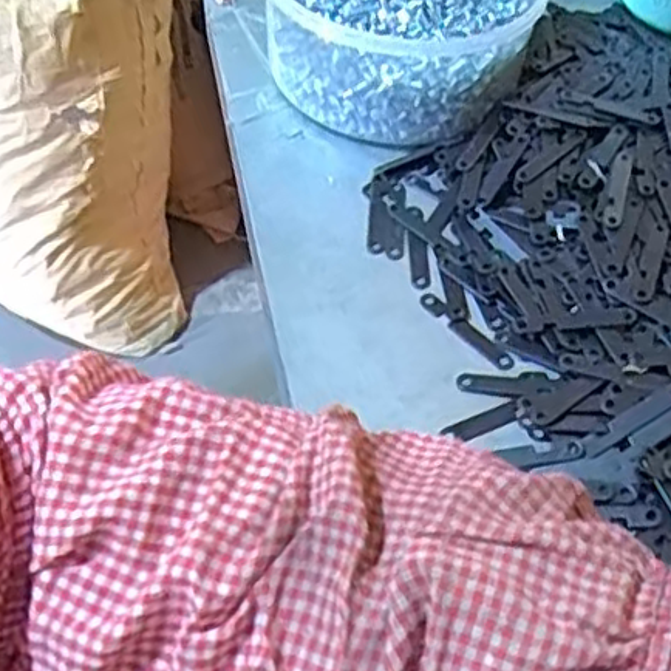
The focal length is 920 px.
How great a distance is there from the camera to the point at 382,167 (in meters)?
0.468

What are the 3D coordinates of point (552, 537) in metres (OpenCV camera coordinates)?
(0.059, 0.054, 0.248)

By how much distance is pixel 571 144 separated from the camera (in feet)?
1.502

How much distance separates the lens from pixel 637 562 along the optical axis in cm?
25.8

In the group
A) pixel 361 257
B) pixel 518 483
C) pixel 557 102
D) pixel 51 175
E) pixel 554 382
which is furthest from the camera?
pixel 51 175

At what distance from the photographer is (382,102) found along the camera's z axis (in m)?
0.460

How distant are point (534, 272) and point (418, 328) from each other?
0.061 meters

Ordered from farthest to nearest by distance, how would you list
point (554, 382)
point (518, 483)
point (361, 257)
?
point (361, 257)
point (554, 382)
point (518, 483)

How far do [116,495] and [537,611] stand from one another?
121mm

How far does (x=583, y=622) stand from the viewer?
0.775 feet

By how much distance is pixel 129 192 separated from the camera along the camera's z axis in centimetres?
130.4

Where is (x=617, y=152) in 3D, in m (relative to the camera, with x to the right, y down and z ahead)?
(0.142, -0.092, 0.450)

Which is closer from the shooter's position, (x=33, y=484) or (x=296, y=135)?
(x=33, y=484)

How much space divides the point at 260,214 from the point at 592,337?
16.9cm

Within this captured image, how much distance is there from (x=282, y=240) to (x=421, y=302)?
2.90 inches

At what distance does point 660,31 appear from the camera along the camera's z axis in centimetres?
55.0

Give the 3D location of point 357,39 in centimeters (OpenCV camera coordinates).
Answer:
(1.1, -15.0, 45.9)

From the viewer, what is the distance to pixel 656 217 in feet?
1.398

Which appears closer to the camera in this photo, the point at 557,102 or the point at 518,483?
the point at 518,483

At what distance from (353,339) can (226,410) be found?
11.3cm

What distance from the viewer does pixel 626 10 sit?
56.3 cm

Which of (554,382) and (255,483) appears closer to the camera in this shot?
(255,483)

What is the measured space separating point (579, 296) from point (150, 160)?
1002mm
